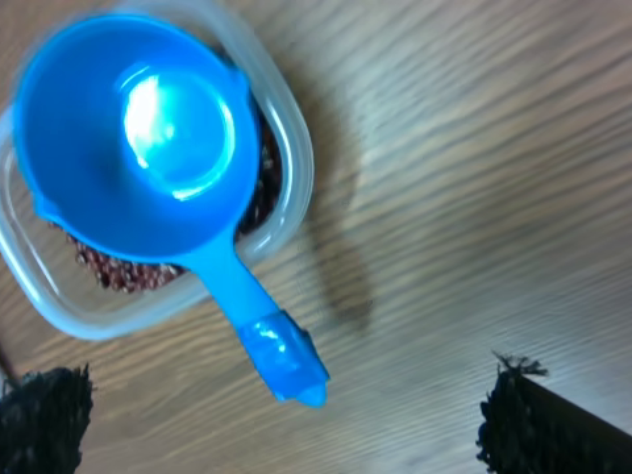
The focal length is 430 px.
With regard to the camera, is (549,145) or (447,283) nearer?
(549,145)

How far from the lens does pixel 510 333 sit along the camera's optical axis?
0.725 feet

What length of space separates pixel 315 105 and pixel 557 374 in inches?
7.19

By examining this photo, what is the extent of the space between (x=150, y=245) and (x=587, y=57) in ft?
0.654

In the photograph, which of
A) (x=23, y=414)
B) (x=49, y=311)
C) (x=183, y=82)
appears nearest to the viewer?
(x=23, y=414)

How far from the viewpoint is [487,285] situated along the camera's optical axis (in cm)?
21.9

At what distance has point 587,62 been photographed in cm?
19.0

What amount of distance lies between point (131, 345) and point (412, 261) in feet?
0.639

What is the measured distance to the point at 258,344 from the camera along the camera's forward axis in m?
0.162

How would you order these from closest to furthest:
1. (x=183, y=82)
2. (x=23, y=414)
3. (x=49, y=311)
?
(x=23, y=414) < (x=183, y=82) < (x=49, y=311)

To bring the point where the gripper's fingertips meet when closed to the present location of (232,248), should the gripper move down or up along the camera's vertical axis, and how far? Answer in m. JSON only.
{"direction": "up", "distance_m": 0.030}

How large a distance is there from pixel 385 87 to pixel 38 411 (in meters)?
0.193

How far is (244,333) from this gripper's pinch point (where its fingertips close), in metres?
0.071

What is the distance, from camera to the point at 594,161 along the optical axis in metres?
0.197

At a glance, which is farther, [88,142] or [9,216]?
[9,216]

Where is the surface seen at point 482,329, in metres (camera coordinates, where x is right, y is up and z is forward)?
(0.085, -0.048, 0.224)

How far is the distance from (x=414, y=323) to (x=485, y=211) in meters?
0.069

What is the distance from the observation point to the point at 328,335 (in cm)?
24.6

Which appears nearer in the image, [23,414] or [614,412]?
[23,414]

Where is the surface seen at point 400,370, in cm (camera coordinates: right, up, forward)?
(4.7, -7.4, 24.0)

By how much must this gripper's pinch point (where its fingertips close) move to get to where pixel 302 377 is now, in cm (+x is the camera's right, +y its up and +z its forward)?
(0.0, -2.0, 7.2)

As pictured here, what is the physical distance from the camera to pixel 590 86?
7.54 inches

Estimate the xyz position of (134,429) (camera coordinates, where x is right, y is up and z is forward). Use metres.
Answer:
(-0.130, -0.138, 0.298)

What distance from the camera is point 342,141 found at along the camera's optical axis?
222 mm

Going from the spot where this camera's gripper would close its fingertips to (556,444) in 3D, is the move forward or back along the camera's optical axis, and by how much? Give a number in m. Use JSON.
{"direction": "back", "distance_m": 0.020}

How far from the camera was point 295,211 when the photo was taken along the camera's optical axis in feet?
0.531

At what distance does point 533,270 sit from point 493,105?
0.081 metres
